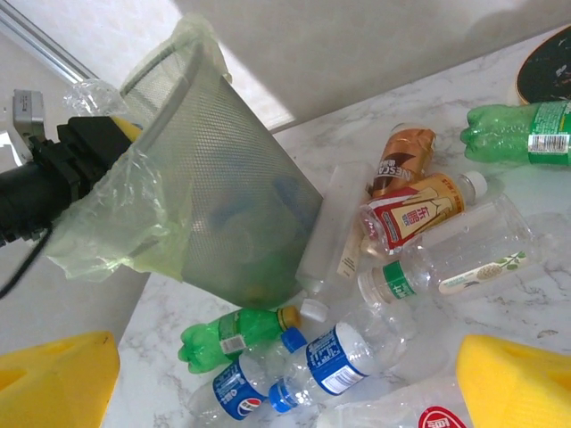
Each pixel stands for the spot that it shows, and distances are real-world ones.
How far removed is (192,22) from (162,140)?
0.568 feet

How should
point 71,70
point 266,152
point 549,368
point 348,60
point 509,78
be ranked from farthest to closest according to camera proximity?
point 71,70, point 348,60, point 509,78, point 266,152, point 549,368

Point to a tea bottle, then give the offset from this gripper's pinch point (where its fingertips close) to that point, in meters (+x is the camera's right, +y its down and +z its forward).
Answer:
[419,209], offset (0.132, -0.043, 0.253)

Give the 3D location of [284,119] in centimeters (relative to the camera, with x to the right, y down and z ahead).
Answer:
(-0.2, -20.5, 73.7)

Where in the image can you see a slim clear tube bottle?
(335, 232)

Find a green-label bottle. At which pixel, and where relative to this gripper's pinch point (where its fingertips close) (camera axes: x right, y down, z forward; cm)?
(446,271), offset (14.6, 1.4, 22.5)

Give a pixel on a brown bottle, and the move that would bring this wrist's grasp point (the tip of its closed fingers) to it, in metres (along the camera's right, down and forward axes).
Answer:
(401, 160), offset (0.136, -0.101, 0.316)

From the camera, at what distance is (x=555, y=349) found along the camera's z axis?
0.278 m

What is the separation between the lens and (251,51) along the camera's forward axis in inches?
24.21

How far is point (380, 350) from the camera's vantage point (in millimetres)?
326

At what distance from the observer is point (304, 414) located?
0.377 metres

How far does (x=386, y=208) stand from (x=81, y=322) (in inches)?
25.99

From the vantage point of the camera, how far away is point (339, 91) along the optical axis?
64.3 centimetres

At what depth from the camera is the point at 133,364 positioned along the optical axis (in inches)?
24.31

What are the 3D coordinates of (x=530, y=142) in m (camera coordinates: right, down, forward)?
(0.234, -0.071, 0.332)

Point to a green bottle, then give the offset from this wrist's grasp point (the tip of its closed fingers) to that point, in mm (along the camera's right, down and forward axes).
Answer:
(236, 334), offset (-59, 107, 332)

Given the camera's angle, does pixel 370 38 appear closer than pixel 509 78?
No

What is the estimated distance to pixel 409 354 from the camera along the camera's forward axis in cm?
34.4

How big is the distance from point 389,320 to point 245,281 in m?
0.168

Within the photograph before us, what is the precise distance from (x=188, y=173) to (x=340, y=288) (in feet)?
0.691

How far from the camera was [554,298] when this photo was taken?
296 mm

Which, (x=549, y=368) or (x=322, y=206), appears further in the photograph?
(x=322, y=206)
